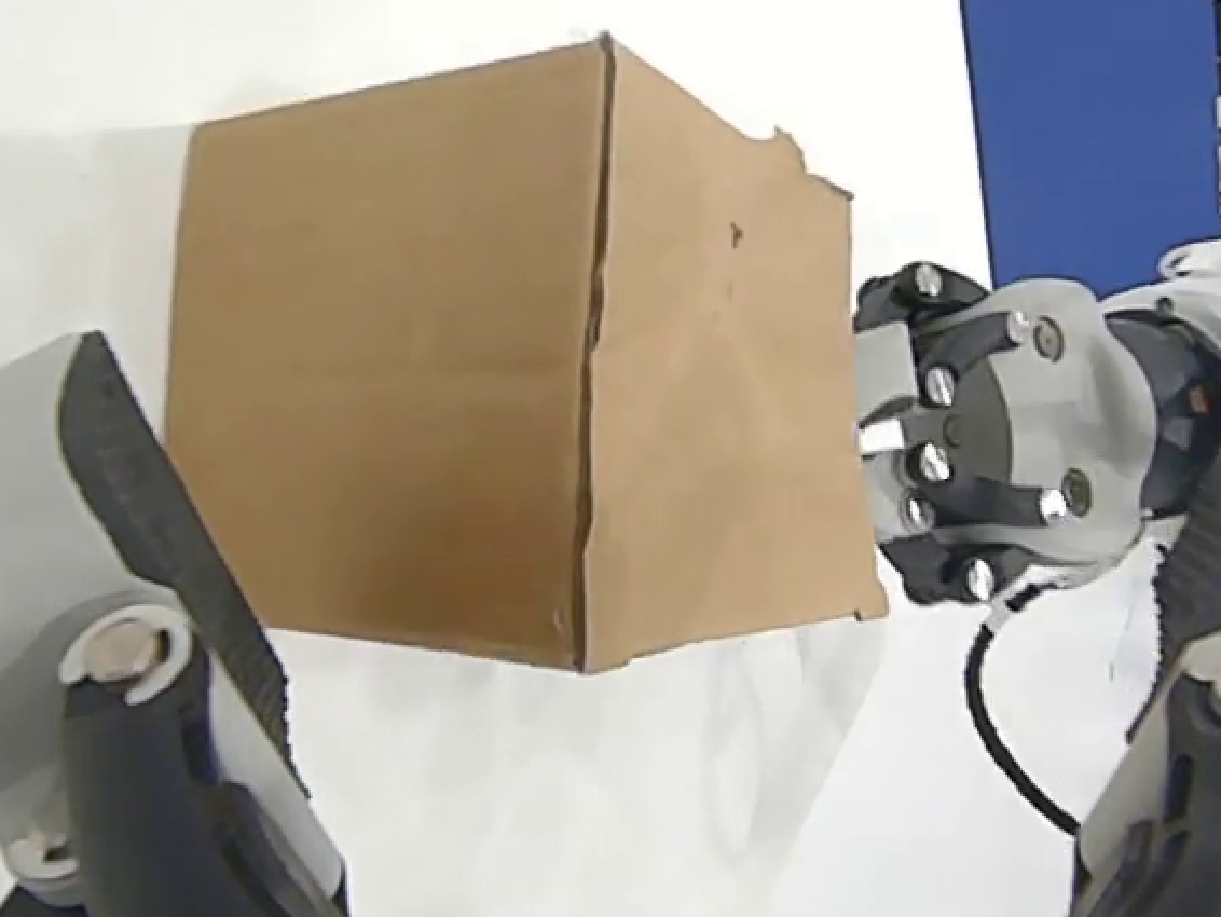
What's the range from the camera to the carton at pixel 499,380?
13.2 cm
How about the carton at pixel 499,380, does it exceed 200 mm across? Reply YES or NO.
NO
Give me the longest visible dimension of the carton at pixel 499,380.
11.2 cm
